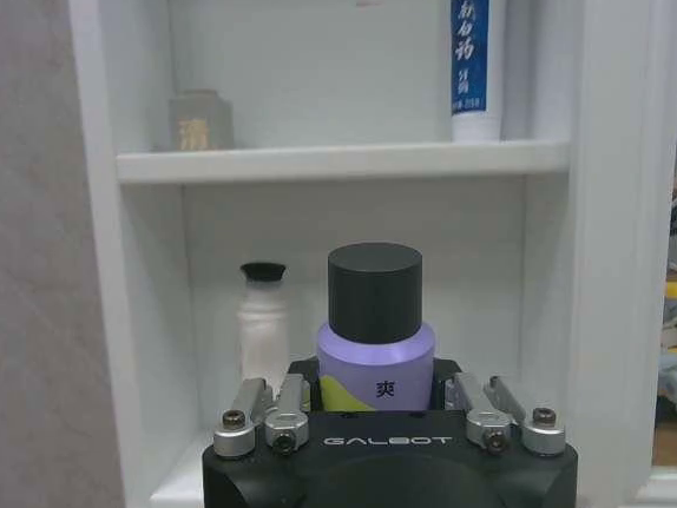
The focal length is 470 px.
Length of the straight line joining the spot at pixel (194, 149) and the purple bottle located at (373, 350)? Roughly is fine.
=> Approximately 20 cm
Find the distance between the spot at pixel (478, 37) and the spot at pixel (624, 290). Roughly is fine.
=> Approximately 18 cm
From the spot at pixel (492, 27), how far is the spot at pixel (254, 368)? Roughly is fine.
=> Approximately 28 cm
